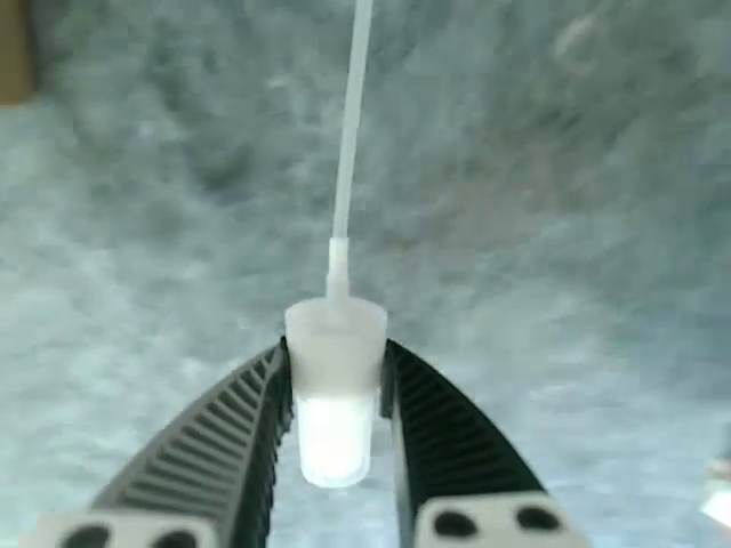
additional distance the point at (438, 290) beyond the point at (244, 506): 2.7 in.
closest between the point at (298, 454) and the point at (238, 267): The point at (238, 267).
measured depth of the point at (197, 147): 5.5 in.
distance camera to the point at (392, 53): 5.0 in.
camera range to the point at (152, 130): 5.5 in.
